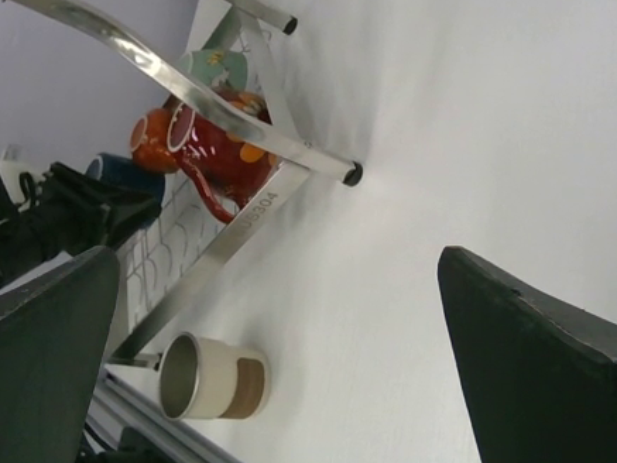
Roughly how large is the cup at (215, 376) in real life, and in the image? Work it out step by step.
True span ≈ 10.5 cm
Endpoints: (160, 376), (268, 376)
Span in the image = 268 − 160 = 108 px
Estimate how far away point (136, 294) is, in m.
0.723
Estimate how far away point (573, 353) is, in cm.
8.1
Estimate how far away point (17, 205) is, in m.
0.580
